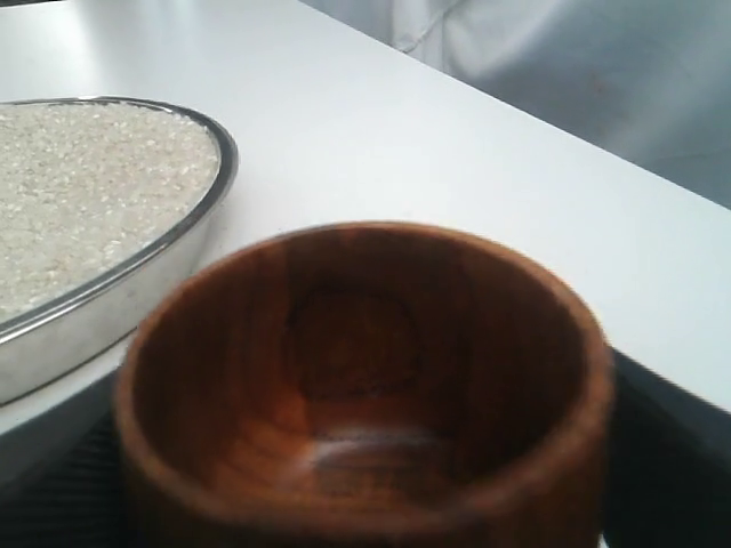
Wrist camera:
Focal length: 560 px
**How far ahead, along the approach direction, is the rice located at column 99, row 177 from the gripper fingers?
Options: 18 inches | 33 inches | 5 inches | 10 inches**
5 inches

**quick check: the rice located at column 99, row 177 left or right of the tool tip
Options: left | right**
left

